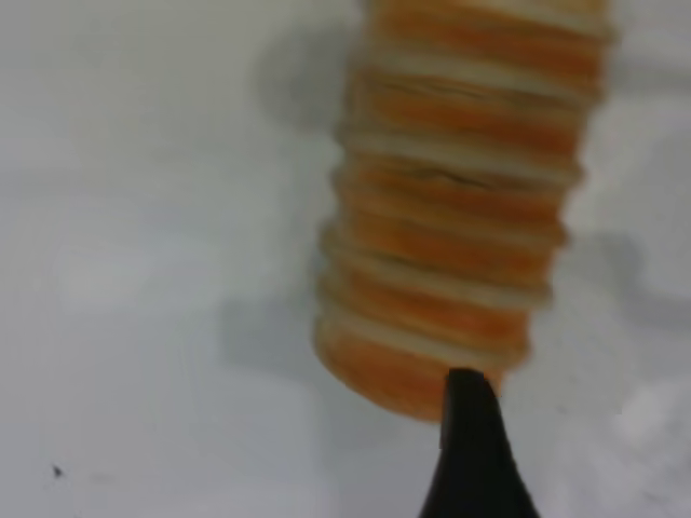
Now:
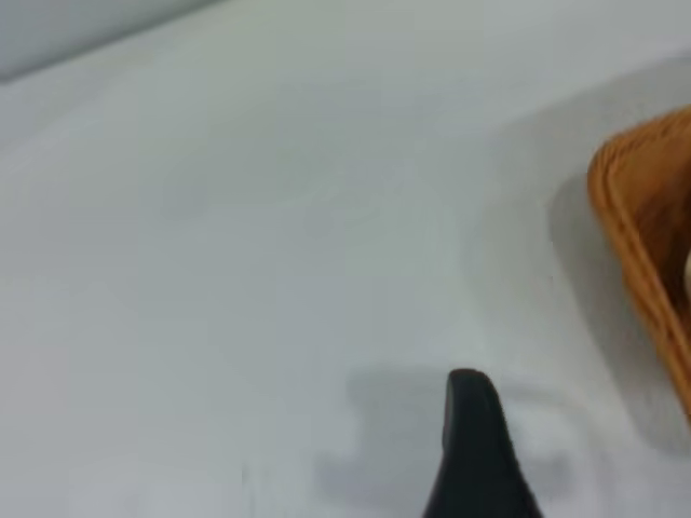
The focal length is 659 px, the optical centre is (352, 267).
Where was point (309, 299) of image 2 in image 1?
[199, 42]
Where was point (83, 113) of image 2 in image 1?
out of view
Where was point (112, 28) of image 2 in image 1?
out of view
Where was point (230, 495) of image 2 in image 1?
[50, 453]
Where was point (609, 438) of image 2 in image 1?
out of view
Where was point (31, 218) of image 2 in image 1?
out of view
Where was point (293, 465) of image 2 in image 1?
[175, 404]
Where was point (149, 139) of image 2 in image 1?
out of view
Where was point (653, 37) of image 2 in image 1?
out of view
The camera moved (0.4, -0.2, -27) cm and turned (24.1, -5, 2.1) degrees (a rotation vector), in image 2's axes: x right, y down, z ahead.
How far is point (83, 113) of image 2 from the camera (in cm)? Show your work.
Same point in image 1: out of view, so can't triangulate
Depth by eye ≈ 53.5 cm
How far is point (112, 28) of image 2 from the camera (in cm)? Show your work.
Same point in image 1: out of view, so can't triangulate
Depth by eye ≈ 54.6 cm
